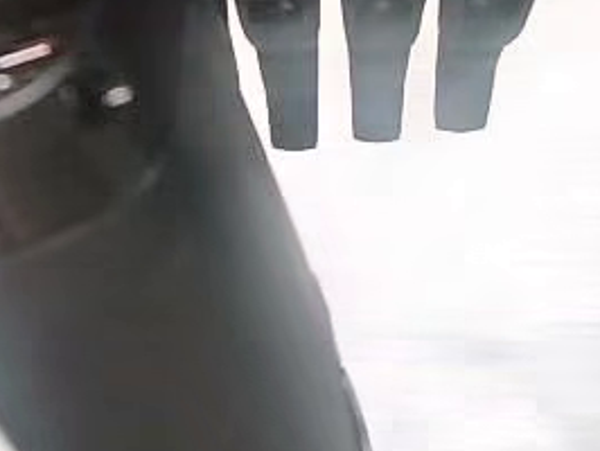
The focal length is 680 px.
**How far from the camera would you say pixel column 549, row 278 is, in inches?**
19

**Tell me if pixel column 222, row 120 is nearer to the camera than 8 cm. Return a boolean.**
true

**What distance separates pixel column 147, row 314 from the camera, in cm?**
6

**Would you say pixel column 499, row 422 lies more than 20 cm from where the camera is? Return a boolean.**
true

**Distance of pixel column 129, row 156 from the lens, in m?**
0.05

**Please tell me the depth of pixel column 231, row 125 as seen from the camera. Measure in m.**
0.06

